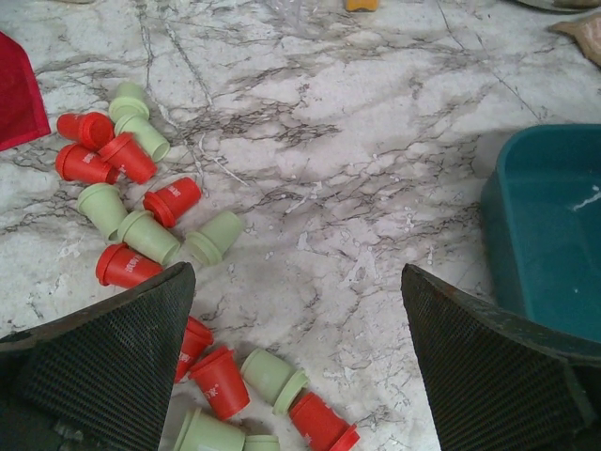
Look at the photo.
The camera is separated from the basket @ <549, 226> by 0.34 m.
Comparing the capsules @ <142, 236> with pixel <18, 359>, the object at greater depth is the capsules @ <142, 236>.
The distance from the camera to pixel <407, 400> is 0.28 m.
